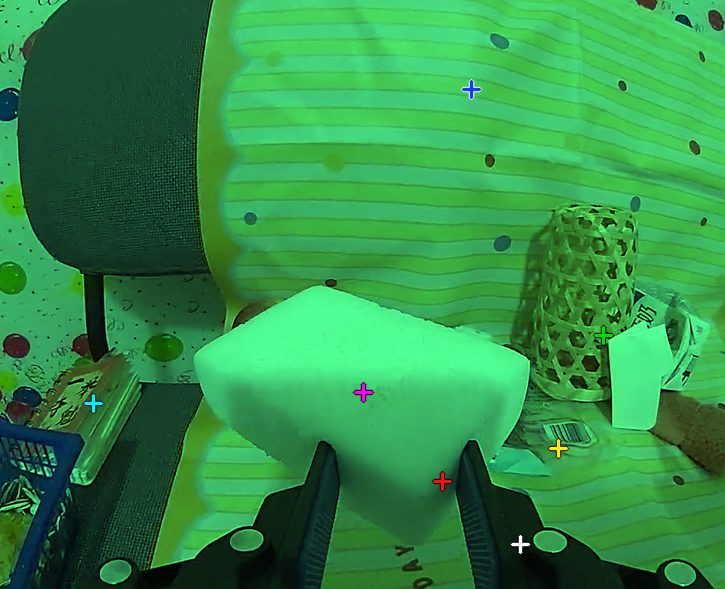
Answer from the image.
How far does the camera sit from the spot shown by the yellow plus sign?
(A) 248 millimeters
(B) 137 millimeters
A
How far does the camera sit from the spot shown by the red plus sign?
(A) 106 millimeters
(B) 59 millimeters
A
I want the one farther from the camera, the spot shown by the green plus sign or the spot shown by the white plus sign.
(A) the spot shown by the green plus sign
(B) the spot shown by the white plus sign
A
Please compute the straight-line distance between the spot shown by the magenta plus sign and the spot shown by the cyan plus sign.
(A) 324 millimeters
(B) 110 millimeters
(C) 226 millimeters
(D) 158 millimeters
C
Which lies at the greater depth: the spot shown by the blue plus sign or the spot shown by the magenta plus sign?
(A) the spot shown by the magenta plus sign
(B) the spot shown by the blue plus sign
B
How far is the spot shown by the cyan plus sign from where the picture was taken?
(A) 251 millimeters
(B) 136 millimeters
A
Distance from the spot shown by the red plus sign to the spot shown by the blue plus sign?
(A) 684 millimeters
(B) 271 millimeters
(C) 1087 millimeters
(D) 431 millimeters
B
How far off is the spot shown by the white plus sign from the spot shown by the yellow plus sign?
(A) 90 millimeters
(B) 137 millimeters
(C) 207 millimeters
C
